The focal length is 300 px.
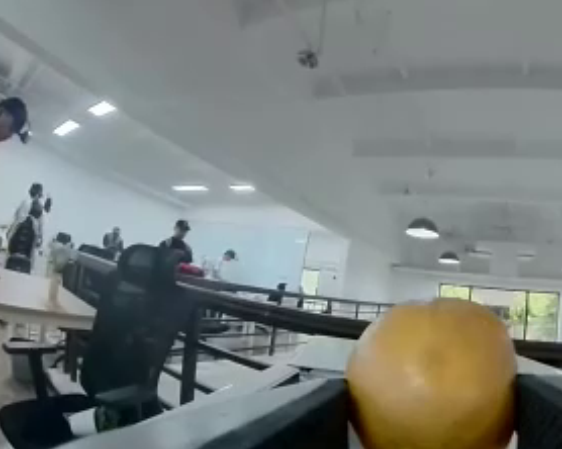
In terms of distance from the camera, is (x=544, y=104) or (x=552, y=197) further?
(x=552, y=197)

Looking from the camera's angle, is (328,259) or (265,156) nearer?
(265,156)

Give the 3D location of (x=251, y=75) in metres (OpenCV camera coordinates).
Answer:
(-0.433, -1.715, 3.610)

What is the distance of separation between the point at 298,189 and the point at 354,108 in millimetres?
1436

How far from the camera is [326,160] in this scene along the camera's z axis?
4908 millimetres

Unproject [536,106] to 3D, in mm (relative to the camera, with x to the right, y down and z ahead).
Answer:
(2984, -1569, 2684)

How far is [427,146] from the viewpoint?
4.387m

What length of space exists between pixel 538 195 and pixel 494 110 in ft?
7.428

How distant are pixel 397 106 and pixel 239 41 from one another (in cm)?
217.8

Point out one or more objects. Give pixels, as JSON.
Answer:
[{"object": "food", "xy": [431, 387]}]

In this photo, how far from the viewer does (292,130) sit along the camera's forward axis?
4282 millimetres

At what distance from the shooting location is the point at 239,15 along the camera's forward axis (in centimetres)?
314.2

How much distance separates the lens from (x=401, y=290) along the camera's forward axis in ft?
23.553

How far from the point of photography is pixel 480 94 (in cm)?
300.3

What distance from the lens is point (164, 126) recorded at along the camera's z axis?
3.012m

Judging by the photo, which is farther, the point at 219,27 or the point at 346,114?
the point at 346,114

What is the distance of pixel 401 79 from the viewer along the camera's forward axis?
133.36 inches

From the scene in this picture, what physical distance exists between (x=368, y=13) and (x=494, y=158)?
2.931 metres
